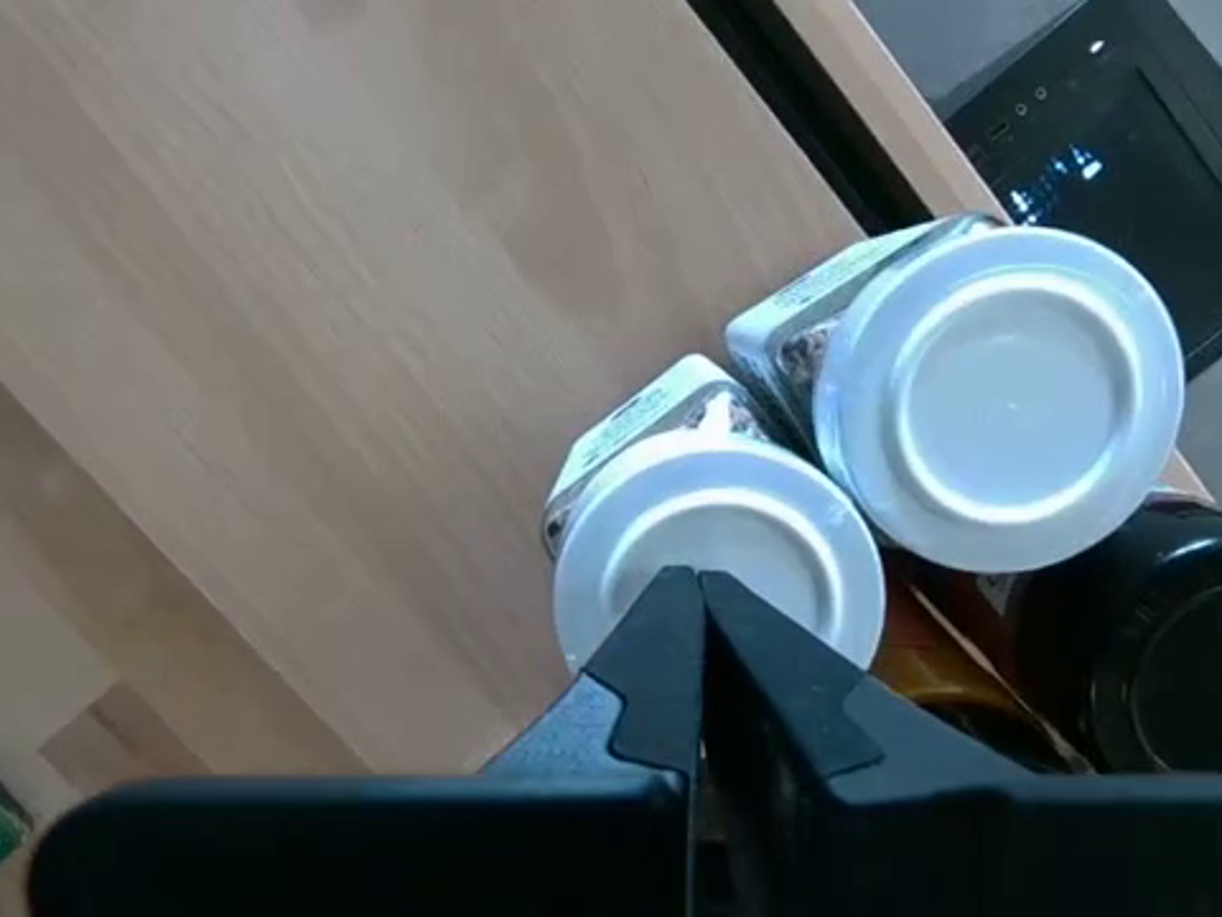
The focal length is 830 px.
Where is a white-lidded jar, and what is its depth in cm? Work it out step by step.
Pixel: (981, 403)
Edge pixels: (829, 473), (1163, 306)
Size in pixels = √((1163 - 829)² + (473 - 306)²) = 373 px
Actual size ≈ 4.6 cm
Depth = focal length × actual size / size in pixels = 830 × 4.6 / 373 = 10.2 cm
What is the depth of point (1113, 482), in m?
0.104
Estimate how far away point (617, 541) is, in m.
0.108
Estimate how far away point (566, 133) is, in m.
0.198
